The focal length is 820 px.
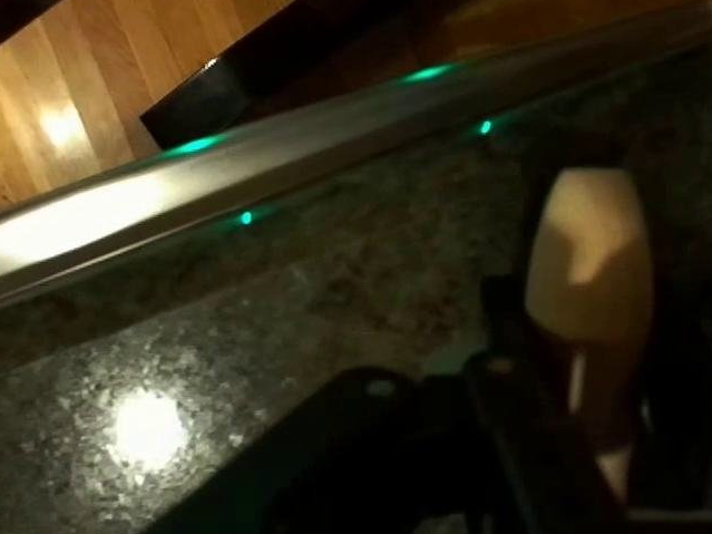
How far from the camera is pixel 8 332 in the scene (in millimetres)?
206

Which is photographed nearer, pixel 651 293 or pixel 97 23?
pixel 651 293

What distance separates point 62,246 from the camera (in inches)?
9.82

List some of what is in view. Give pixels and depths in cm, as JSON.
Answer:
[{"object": "rolling pin", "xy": [589, 256], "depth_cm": 14.1}]

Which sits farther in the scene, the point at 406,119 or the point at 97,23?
the point at 97,23

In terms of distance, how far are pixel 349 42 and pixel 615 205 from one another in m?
0.958

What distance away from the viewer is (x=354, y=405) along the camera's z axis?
11.7 centimetres

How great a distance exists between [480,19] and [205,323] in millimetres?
922

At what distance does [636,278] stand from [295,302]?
82 millimetres

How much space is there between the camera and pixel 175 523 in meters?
0.095

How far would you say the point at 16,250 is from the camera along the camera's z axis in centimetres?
25.3

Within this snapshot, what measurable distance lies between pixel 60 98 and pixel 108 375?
3.460 feet

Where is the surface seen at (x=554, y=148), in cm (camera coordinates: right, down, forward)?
(4.5, -2.6, 18.0)

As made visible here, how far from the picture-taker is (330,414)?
11.5 cm

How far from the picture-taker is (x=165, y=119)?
3.647 ft

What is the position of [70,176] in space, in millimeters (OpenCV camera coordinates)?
(-396, -127, 1178)

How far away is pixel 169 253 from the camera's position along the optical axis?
0.201 meters

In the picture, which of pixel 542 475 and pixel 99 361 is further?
pixel 99 361
